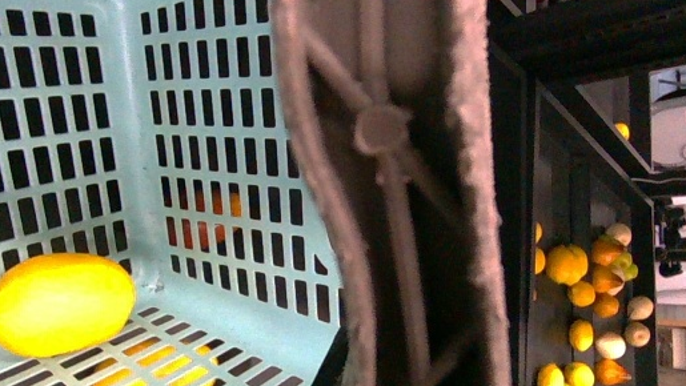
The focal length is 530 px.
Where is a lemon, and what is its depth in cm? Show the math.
Position in the image: (56, 304)
Edge pixels: (45, 255), (69, 353)
Size in the image = √((69 - 45)² + (353 - 255)²) = 101 px
Actual size ≈ 5.5 cm
Distance from the camera = focal length · actual size / size in the image = 530 · 5.5 / 101 = 28.9 cm
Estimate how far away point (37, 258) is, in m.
0.284
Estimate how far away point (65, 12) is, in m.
0.293
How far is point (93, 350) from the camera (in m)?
0.308
